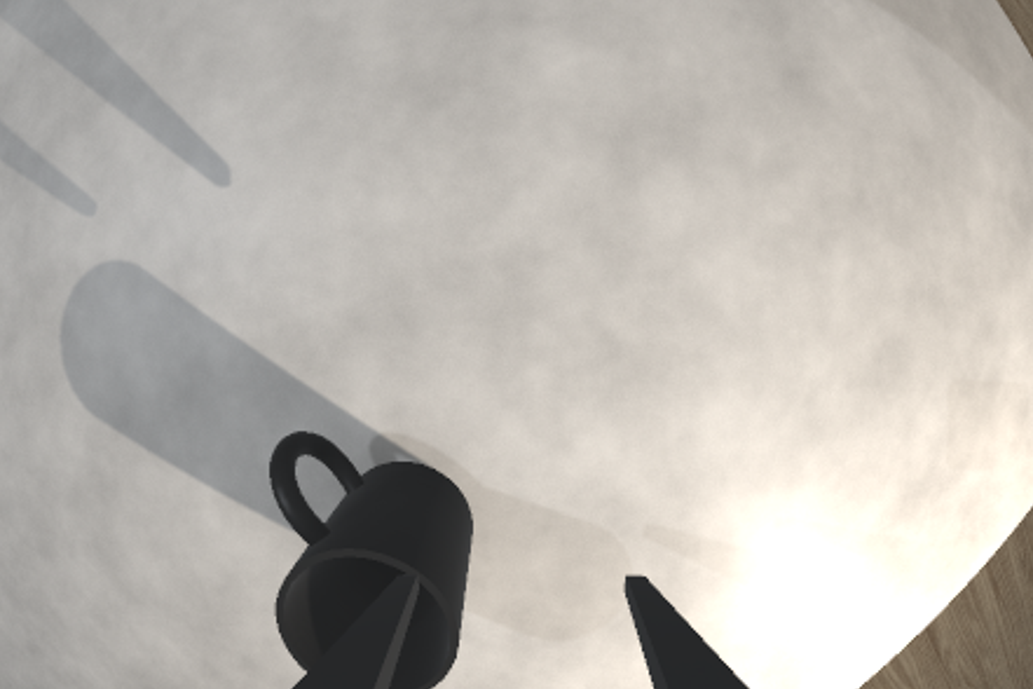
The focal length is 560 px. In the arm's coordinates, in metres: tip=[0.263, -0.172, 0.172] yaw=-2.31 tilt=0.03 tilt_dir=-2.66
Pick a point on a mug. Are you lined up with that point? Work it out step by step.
Mug: at (378, 526)
Where the gripper would land: (515, 462)
Gap right in the image: about -0.050 m
Gap up in the image: about 0.000 m
Image right, in the arm's axes = (cos(yaw), sin(yaw)) = (cos(-2.31), sin(-2.31)) = (-0.674, -0.739)
Image up, in the arm's axes = (-sin(yaw), cos(yaw)) = (0.739, -0.674)
Move = gap right * image right + gap up * image up = -0.050 * (-0.674, -0.739) + 0.000 * (0.739, -0.674) = (0.034, 0.037) m
Target = tip + move = (0.263, -0.172) + (0.034, 0.037) = (0.297, -0.135) m
Length of the move = sqrt(0.034^2 + 0.037^2) = 0.050 m
Lined up (within 0.02 m)? 0.050 >= 0.02, so no
